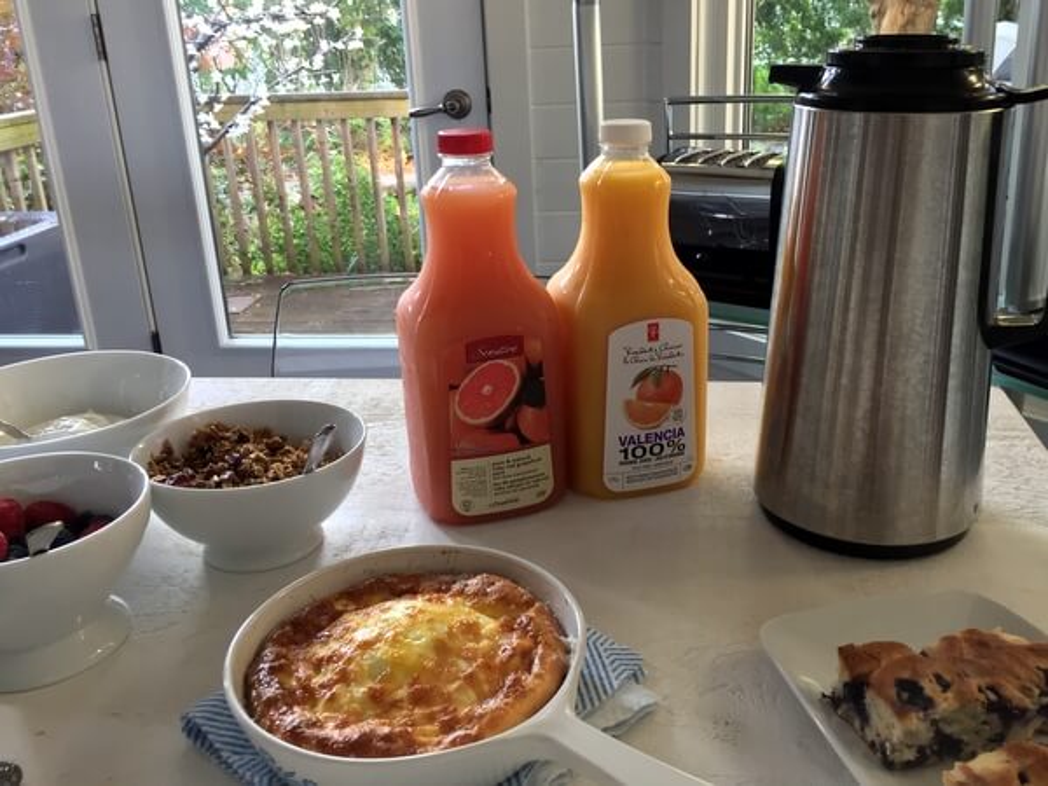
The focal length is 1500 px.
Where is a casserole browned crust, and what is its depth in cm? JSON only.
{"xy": [406, 664], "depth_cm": 85.1}
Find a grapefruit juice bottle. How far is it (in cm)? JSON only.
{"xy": [477, 350], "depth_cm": 103.4}
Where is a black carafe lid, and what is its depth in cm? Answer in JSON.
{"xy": [896, 77], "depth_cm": 92.8}
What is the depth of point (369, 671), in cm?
85.0
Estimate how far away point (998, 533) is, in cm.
104.9
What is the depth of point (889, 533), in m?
1.010
